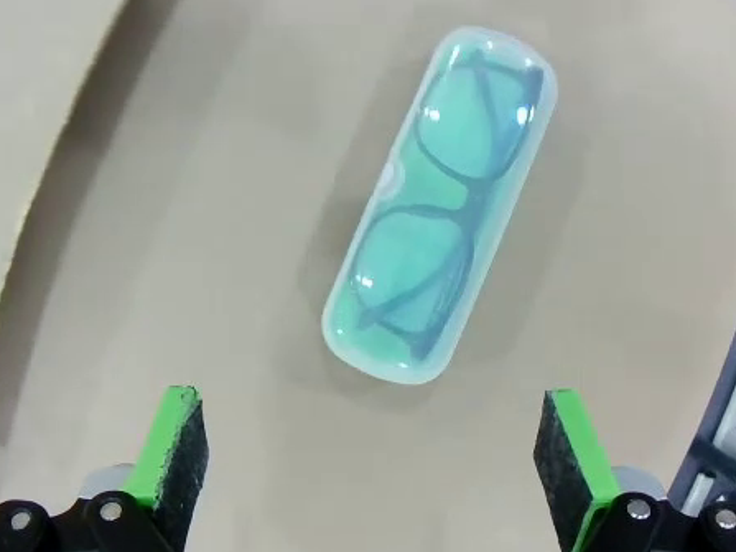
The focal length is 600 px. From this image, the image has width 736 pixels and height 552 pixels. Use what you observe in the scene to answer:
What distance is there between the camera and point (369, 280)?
25.6 cm

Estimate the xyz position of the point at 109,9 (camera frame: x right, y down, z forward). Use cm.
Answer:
(-10.5, -10.6, 20.7)

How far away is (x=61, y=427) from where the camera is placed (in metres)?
0.262

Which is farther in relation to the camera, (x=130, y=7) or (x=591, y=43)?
(x=591, y=43)

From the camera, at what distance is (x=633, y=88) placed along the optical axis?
11.12 inches

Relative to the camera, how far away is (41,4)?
192mm

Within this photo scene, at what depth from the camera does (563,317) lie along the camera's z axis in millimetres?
289

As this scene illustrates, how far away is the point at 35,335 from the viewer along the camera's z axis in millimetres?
256

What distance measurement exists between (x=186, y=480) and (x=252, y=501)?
177mm

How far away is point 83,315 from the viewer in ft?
0.847

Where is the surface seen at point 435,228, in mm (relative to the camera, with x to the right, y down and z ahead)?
(29, -21, 255)

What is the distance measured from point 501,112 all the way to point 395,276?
0.282 ft

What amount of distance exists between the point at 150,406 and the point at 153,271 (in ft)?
0.212

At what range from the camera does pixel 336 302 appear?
0.846 feet

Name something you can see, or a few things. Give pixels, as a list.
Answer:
- mint-green glasses case (438, 205)

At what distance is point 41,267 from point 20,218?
46 mm

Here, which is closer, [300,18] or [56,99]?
[56,99]

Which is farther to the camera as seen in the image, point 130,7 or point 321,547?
point 321,547
